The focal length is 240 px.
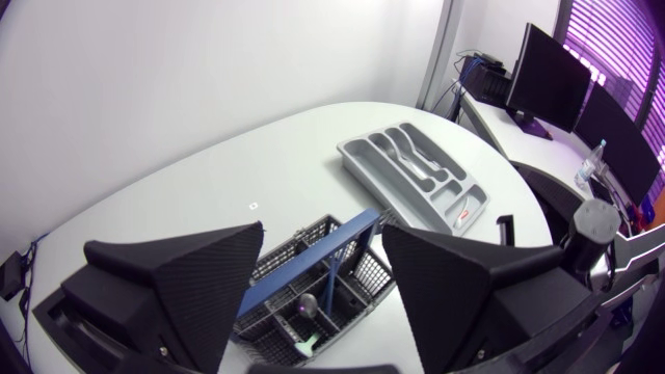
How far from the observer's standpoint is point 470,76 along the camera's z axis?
1074mm

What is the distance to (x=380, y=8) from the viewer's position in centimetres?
71.7

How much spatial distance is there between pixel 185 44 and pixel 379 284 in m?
0.64

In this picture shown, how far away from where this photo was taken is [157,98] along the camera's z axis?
457 mm

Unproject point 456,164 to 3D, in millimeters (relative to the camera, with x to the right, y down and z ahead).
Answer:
(378, -13, 589)

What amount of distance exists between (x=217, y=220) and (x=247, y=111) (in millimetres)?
354

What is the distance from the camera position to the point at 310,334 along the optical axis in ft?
1.03

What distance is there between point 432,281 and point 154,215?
0.58m

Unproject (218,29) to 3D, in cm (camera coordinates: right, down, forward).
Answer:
(-25.3, -34.1, 46.1)

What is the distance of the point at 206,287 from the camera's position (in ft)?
0.21

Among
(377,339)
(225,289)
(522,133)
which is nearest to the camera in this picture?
(225,289)

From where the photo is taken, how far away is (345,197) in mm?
539

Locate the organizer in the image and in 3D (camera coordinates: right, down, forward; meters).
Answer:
(417, 171), at (0.261, 0.007, 0.615)

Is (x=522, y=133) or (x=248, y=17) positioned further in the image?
(x=522, y=133)

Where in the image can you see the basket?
(272, 325)

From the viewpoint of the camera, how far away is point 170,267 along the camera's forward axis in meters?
0.05

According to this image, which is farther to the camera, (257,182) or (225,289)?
(257,182)

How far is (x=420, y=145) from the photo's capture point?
2.249ft

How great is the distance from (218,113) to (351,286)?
0.56 metres
